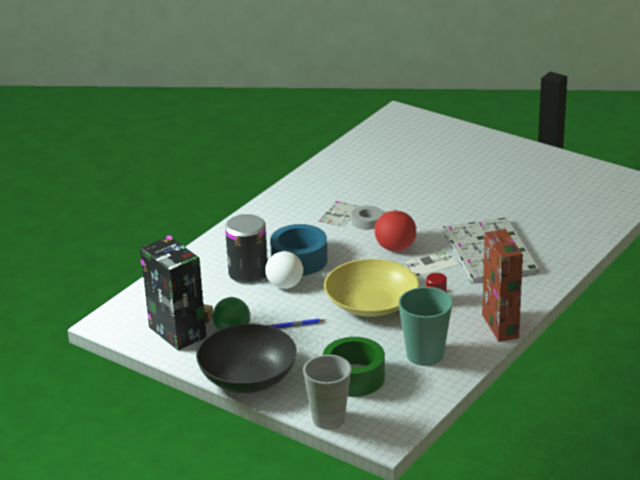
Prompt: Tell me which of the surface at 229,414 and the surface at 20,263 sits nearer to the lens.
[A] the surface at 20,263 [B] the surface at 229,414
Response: [B] the surface at 229,414

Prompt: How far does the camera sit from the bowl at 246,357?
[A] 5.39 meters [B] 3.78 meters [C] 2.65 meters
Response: [C] 2.65 meters

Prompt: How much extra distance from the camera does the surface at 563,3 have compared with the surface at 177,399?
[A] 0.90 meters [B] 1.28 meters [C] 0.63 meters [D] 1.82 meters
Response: [B] 1.28 meters

